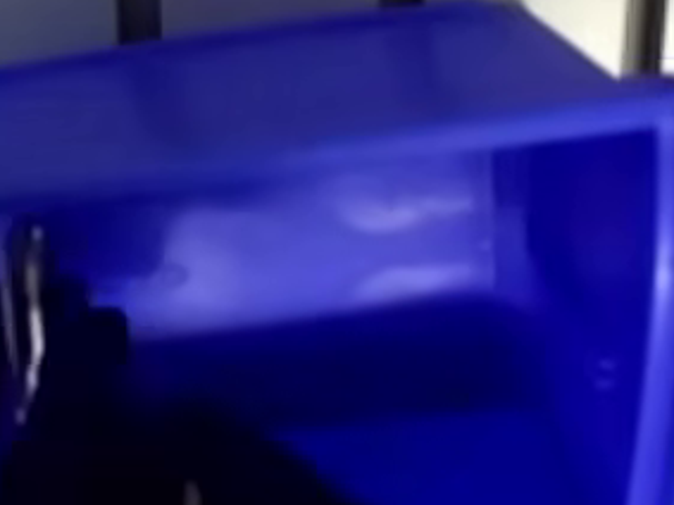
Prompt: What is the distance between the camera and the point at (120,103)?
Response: Its depth is about 13.0 cm.

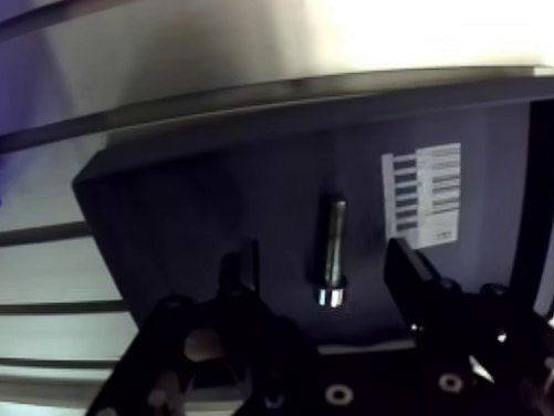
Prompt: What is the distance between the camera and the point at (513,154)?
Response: Its depth is about 16.9 cm.

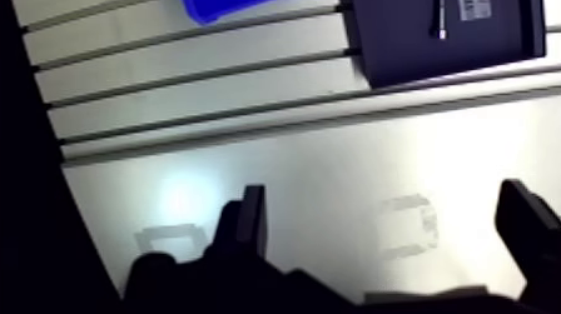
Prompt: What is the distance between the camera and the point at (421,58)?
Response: Its depth is about 50.1 cm.

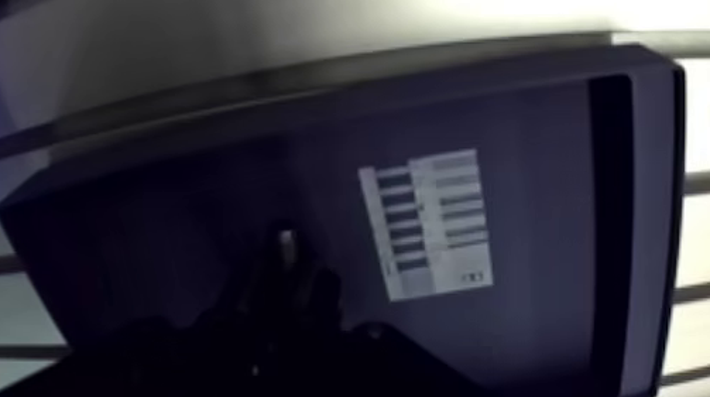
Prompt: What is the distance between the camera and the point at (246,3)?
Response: Its depth is about 14.9 cm.

